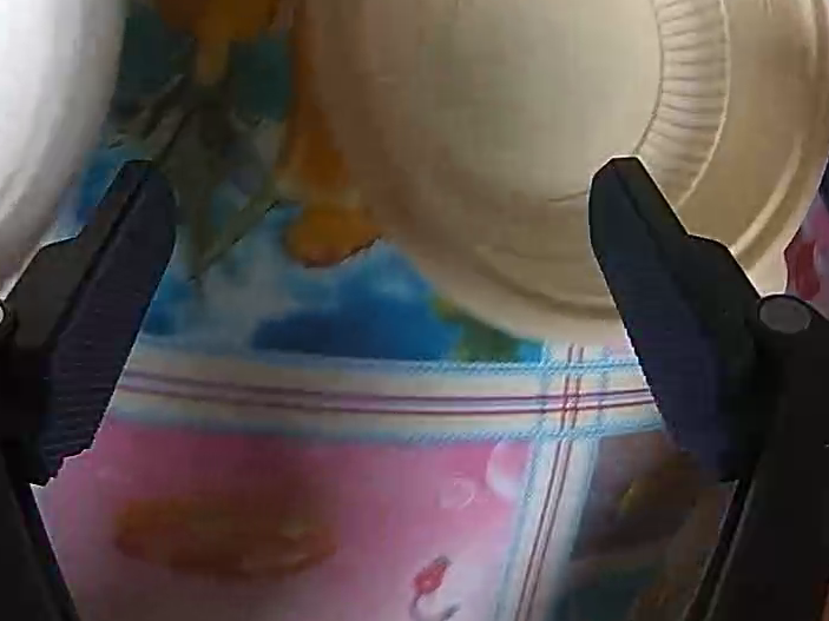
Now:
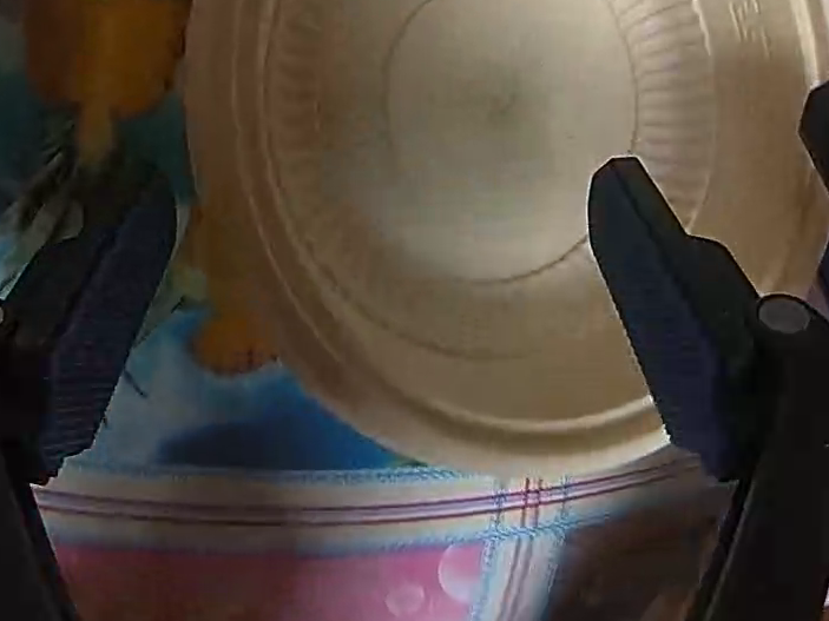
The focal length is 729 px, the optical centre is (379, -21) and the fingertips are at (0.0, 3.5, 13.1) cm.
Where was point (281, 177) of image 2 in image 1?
[367, 99]
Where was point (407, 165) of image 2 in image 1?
[473, 95]
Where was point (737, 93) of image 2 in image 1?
[748, 54]
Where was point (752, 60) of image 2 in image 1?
[761, 27]
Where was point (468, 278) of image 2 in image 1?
[524, 193]
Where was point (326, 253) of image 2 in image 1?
[407, 162]
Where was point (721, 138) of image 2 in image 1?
[734, 91]
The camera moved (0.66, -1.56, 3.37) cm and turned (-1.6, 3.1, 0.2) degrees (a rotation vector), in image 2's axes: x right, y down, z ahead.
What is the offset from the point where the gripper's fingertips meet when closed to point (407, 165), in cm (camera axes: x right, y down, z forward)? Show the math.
In image 1: (473, 95)
Lens distortion: small
With the camera's turn undone = (473, 95) rotated by (1.6, -3.1, -0.2) degrees = (433, 73)
Shift in y = 73 − 165 = -92 px
Pixels from centre = 73 − (-21) = 94 px
Depth = (focal length × move down − pixels from centre × move ahead) ÷ shift = (729 × (-1.56) − 94 × 3.37) ÷ (-92) = (-1137.24 − 316.78) ÷ (-92) = -1454.02 ÷ (-92) = 15.8 cm
Right of the camera = (x − centre x) × depth ÷ focal length = (407 − 379) × 15.8 ÷ 729 = 0.6 cm
Down from the camera = (y − centre y) × depth ÷ focal length = (165 − (-21)) × 15.8 ÷ 729 = 4.0 cm
Offset = (right, down, depth) − fingertips = (0.6, 4.0, 15.8) − (0.0, 3.5, 13.1) = (0.6, 0.5, 2.7) cm
If I closed now, would that point be between the fingertips? no
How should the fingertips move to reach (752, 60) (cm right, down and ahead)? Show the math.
In image 1: (761, 27)
Lens distortion: too large to triangulate
Estimated depth ≈ 15.7 cm
Right of the camera ≈ 8.9 cm
Down from the camera ≈ 2.0 cm
Offset = (right, down, depth) − fingertips = (8.9, 2.0, 15.7) − (0.0, 3.5, 13.1) = (8.9, -1.5, 2.6) cm
If I closed now, would that point be between the fingertips? no
